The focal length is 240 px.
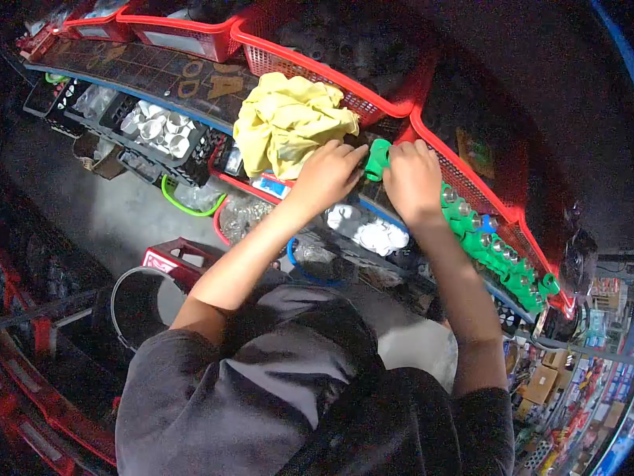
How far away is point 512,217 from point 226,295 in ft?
1.551

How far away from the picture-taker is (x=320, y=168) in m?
0.299

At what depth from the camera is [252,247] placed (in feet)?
1.003

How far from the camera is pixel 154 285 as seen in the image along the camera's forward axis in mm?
685

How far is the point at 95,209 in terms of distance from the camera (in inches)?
37.34

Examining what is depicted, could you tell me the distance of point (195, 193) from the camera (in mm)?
999

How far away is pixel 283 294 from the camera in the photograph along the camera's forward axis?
1.288ft

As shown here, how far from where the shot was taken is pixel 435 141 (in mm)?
287

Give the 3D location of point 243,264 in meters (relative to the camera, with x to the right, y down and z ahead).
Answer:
(-0.094, 0.033, 0.302)

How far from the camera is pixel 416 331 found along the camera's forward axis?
144.7 cm

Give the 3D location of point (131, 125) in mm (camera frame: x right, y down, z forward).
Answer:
(-562, -348, 521)

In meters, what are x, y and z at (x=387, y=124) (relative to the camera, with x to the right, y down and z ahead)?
(0.128, -0.207, 0.395)

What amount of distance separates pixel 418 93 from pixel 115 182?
4.754 feet

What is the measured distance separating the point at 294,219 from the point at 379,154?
16.6 centimetres

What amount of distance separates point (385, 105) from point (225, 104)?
24.8 centimetres

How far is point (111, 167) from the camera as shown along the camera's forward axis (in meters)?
0.925

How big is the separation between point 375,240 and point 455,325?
36.3cm
